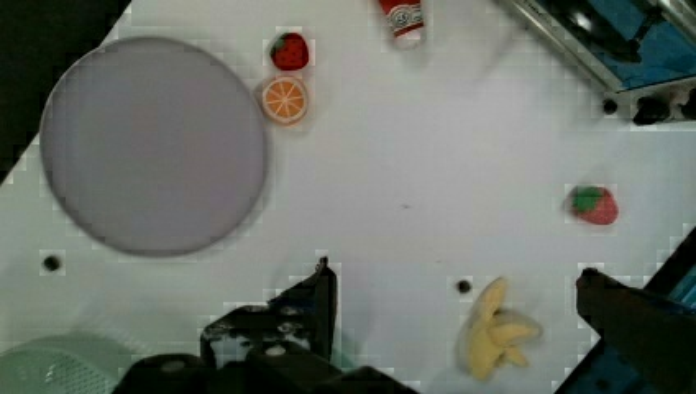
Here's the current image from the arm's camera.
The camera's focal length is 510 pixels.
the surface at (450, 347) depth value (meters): 0.56
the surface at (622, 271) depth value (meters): 0.55
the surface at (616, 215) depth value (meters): 0.54
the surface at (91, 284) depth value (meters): 0.58
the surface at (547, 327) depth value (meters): 0.55
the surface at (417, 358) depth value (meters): 0.56
